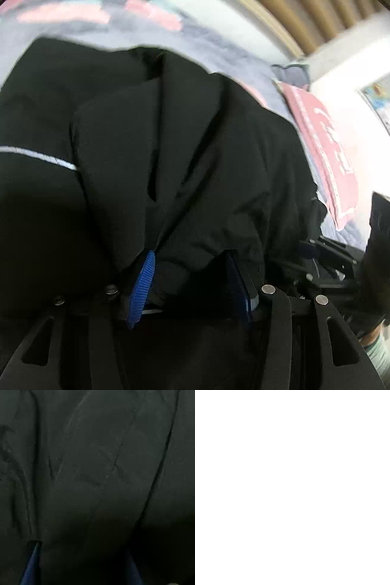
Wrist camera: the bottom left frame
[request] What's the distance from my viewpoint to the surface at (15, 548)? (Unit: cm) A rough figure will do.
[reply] 13 cm
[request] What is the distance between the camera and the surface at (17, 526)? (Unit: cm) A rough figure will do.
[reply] 13 cm
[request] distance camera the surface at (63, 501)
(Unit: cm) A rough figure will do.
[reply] 11 cm
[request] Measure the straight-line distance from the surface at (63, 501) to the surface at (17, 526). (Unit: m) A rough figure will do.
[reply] 0.04 m
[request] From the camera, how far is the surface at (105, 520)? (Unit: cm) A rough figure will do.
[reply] 11 cm
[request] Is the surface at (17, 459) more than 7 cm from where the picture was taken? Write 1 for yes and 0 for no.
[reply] 1
